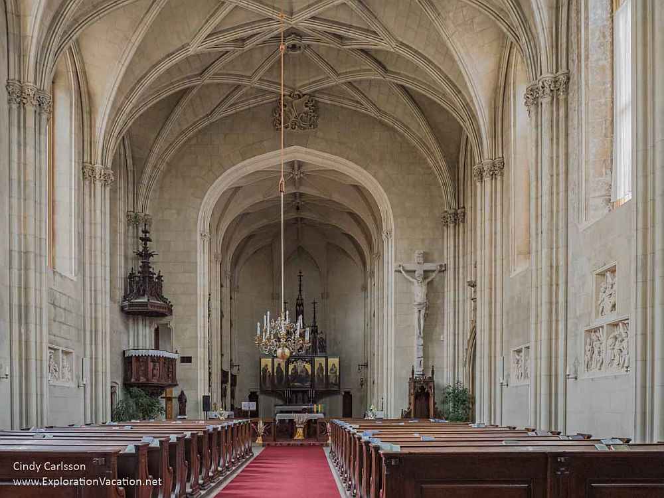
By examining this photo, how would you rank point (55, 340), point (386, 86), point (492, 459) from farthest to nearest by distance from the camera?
point (386, 86)
point (55, 340)
point (492, 459)

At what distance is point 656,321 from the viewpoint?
33.9 feet

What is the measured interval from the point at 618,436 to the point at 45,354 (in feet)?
35.1

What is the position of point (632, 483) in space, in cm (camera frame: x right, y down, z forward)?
(240, 187, 661)

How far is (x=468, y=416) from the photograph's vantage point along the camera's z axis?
82.5 feet

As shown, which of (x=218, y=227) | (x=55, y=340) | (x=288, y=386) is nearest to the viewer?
(x=55, y=340)

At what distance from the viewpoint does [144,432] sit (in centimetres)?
1152

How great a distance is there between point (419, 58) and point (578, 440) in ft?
50.8

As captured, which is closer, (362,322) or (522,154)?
(522,154)

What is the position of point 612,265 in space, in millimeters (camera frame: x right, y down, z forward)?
(4411, 256, 13023)

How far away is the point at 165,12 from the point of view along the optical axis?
69.5 feet

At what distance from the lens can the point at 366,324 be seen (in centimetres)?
4159

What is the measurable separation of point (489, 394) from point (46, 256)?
11.3m

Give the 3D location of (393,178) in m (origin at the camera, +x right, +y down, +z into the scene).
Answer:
(2.13, -2.45, 28.67)

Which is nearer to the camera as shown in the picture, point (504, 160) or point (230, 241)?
point (504, 160)

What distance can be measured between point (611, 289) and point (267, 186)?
70.3ft

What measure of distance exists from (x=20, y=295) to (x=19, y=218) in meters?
1.47

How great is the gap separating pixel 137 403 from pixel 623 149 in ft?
53.4

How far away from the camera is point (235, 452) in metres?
17.6

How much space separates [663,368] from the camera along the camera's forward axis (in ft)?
33.1

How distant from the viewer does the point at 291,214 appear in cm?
3897

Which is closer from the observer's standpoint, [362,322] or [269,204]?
[269,204]

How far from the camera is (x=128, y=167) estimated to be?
88.7ft
